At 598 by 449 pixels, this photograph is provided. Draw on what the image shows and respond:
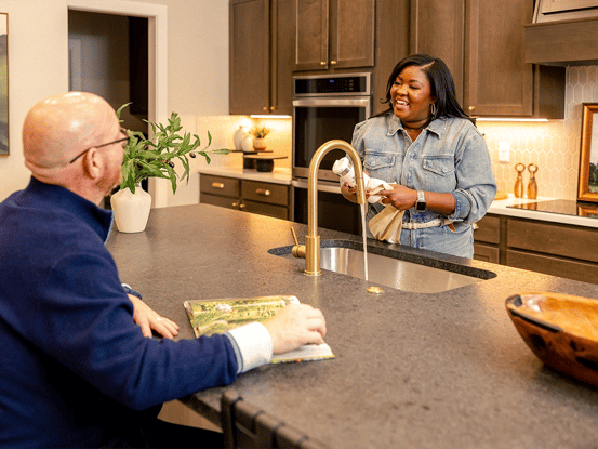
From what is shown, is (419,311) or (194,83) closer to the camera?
(419,311)

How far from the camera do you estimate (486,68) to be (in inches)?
147

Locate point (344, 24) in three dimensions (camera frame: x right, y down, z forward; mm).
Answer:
(301, -1327, 4490)

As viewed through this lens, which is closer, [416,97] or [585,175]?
[416,97]

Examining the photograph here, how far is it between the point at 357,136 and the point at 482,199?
1.85 ft

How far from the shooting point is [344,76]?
4.41m

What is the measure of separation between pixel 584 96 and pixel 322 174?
1.68m

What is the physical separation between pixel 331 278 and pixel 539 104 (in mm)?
2231

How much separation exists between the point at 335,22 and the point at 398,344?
3.61 metres

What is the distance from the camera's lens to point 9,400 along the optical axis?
1109mm

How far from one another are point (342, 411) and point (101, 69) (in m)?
6.54

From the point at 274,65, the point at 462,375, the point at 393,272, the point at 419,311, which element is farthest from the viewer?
the point at 274,65

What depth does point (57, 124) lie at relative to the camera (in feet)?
3.57

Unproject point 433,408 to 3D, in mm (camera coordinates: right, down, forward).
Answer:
(205, 282, 1043)

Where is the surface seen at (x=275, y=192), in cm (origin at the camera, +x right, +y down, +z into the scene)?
(-17, -23, 486)

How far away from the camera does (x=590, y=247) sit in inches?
124

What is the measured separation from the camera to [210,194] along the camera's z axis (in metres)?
5.44

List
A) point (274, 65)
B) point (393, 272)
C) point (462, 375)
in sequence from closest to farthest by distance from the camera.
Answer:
point (462, 375)
point (393, 272)
point (274, 65)

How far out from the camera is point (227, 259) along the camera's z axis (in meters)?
2.08

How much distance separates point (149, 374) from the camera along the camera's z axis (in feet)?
3.53

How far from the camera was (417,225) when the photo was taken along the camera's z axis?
240 cm

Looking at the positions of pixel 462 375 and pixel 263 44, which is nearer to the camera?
pixel 462 375

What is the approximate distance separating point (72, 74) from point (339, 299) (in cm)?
585
